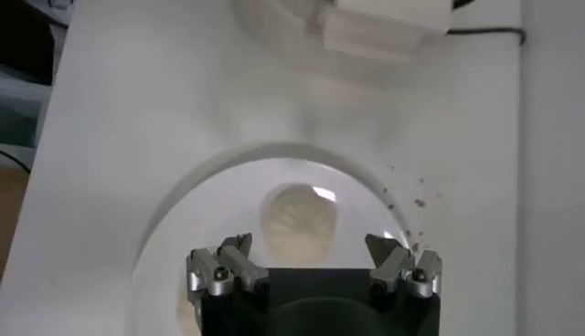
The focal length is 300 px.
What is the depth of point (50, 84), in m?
0.779
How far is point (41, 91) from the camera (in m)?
0.769
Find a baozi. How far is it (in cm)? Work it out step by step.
Pixel: (299, 218)
Opposite edges: (260, 223), (335, 223)
Size in pixels = 335 − 260 = 75 px
Real size ≈ 8.7 cm
Distance from the camera = focal length × real size ÷ size in pixels = 300 × 8.7 ÷ 75 = 34.8 cm
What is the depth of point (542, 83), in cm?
41.8
